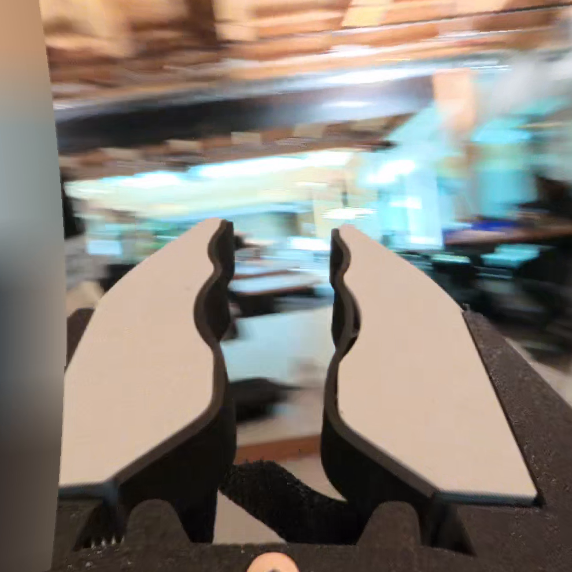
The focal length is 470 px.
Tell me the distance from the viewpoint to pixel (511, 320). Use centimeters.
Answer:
368.3 cm.
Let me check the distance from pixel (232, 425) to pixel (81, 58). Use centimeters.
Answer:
574.2 cm.
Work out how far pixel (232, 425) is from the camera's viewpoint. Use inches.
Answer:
3.4 in.
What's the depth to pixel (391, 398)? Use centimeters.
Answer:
7.7 cm.
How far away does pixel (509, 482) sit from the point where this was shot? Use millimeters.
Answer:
65 mm.
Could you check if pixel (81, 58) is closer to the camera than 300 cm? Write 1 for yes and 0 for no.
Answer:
0
